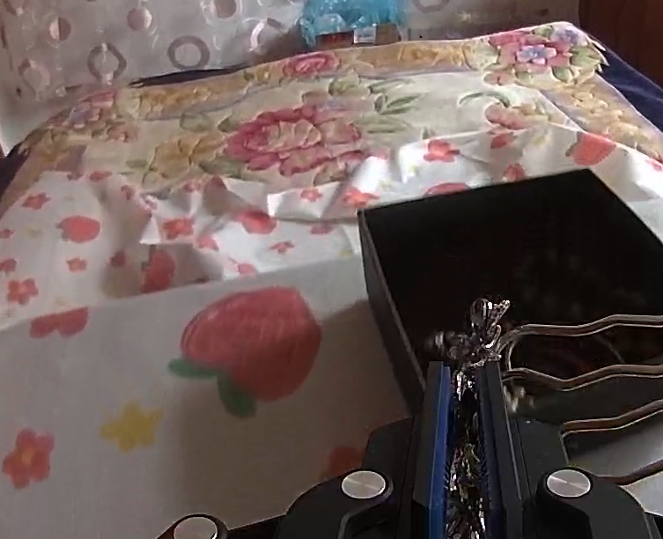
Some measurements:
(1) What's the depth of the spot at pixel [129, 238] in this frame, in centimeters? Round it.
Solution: approx. 80 cm
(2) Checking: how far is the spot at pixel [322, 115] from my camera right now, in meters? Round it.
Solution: approx. 1.10 m
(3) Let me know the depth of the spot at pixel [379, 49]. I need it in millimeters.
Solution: approx. 1278 mm
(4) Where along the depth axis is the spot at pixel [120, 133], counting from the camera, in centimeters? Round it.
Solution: approx. 111 cm
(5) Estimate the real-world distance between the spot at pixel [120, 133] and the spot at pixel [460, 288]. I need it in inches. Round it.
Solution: approx. 41 in
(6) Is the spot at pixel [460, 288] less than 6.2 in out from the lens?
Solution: no
